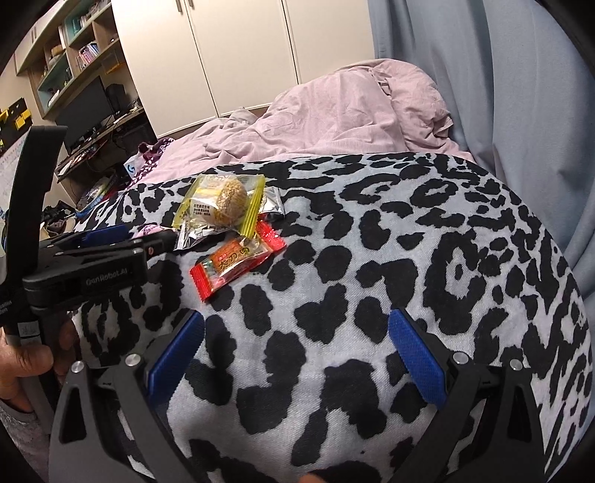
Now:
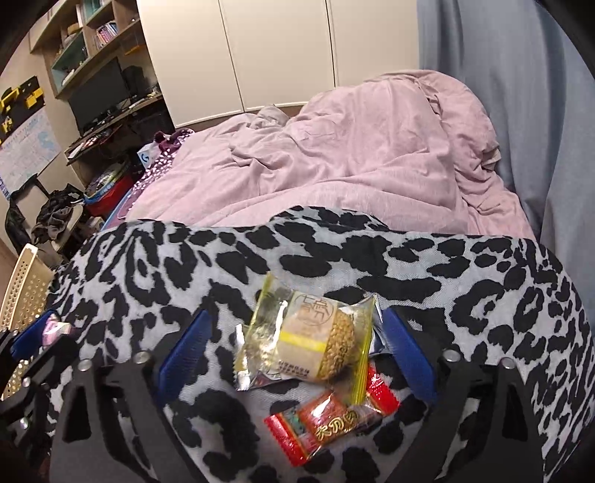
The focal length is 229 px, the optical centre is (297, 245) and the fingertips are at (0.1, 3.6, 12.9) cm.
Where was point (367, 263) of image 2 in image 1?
[275, 174]
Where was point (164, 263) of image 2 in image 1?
[143, 201]
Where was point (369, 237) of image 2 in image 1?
[281, 162]
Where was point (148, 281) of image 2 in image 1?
[131, 216]
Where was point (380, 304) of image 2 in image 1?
[279, 192]
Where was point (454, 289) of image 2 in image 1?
[345, 180]
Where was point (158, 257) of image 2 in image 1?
[140, 199]
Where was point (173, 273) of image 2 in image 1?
[149, 204]
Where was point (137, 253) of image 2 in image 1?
[125, 203]
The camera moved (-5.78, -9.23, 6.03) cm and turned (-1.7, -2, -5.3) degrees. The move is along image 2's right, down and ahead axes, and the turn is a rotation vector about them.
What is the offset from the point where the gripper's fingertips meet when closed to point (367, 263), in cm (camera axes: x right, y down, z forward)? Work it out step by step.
Match in image 1: (275, 174)
Lens distortion: small
Without the rotation = (275, 174) rotated by (1.7, 2, 5.3) degrees = (290, 165)
Parallax in y = 165 - 263 = -98 px
Pixels from centre = 165 - 245 = -80 px
Depth = (focal length * move down - pixels from centre * move ahead) / parallax = (229 * (-9.23) - (-80) * 6.03) / (-98) = (-2113.67 - (-482.4)) / (-98) = -1631.27 / (-98) = 16.6 cm
Right of the camera ~ 5.3 cm
Down from the camera ~ 1.4 cm
From the fingertips = (right, down, depth) - fingertips = (5.3, 1.4, 16.6) - (0.1, 3.6, 12.9) = (5.2, -2.2, 3.7) cm
Between the fingers? no
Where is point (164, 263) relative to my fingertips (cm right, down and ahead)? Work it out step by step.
Match in image 1: (143, 201)
Lens distortion: too large to triangulate
Depth ~ 17.3 cm
Right of the camera ~ -11.4 cm
Down from the camera ~ 1.6 cm
From the fingertips = (right, down, depth) - fingertips = (-11.4, 1.6, 17.3) - (0.1, 3.6, 12.9) = (-11.5, -2.0, 4.4) cm
Between the fingers? no
